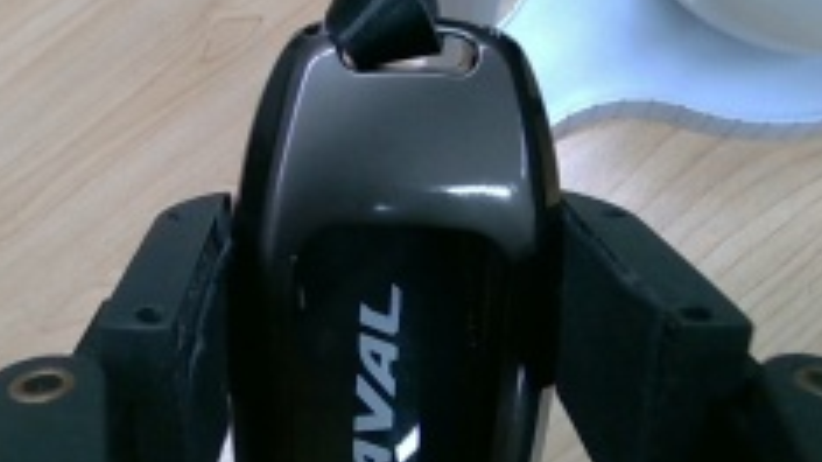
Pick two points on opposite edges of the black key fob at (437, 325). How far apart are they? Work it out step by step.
Actual span: about 4.0 cm
Edge pixels: (232, 325), (550, 325)
Span in the image = 550 - 232 = 318 px
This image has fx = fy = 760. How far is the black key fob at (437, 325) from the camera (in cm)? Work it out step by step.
Distance from the camera = focal length * actual span / span in the image = 760 * 4.0 / 318 = 9.6 cm
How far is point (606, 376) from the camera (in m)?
0.083
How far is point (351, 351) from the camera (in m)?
0.094
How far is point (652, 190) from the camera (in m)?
0.283
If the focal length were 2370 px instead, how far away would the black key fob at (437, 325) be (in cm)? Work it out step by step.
Distance from the camera = focal length * actual span / span in the image = 2370 * 4.0 / 318 = 29.8 cm
